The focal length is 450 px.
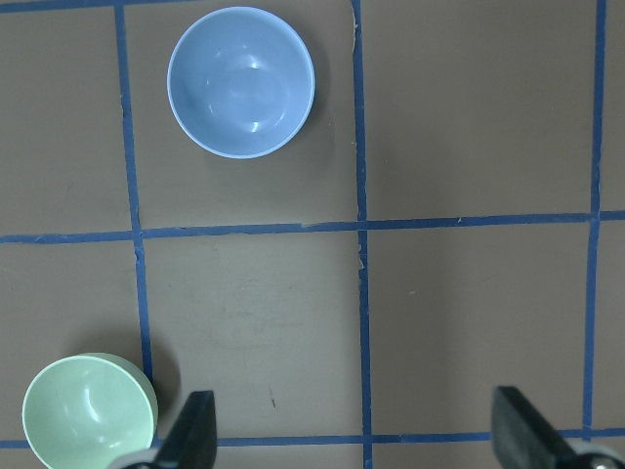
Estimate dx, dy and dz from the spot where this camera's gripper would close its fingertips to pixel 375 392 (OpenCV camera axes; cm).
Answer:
(5.4, 11.3, 33.6)

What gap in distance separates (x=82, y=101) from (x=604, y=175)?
54.5 cm

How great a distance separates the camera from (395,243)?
1.568 ft

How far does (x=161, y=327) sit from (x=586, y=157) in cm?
48.2

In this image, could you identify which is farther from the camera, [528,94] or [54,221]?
[54,221]

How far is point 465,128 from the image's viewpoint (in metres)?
0.463

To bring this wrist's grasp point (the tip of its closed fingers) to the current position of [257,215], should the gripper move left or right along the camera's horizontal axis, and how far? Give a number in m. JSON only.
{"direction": "left", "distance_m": 0.074}

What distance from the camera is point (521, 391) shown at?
49.1 cm

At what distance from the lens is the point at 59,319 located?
1.637ft

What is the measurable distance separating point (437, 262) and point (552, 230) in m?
0.122

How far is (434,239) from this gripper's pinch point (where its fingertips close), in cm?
34.0

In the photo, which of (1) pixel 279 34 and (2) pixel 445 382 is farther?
(2) pixel 445 382

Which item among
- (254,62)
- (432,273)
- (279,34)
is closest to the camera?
(279,34)

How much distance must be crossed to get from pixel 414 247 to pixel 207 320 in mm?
237

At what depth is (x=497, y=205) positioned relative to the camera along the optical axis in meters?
0.470

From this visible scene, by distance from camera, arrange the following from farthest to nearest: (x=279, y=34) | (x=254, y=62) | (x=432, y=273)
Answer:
(x=432, y=273) > (x=254, y=62) > (x=279, y=34)

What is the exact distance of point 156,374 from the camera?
50.3 cm

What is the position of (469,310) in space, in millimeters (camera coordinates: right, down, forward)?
(164, 79, 483)

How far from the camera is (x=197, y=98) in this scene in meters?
0.445

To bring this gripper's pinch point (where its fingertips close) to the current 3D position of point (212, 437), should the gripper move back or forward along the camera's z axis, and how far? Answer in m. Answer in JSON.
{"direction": "back", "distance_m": 0.019}

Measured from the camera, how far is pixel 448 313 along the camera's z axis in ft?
1.588

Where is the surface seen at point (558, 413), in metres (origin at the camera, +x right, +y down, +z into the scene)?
(0.265, 0.193, 0.492)

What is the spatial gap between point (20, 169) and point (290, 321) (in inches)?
13.05

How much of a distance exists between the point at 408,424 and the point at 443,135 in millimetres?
314

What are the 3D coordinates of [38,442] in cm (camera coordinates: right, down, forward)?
(-28.4, 21.1, 46.3)

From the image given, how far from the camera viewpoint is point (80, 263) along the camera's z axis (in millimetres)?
491

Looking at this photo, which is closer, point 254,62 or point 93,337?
point 254,62
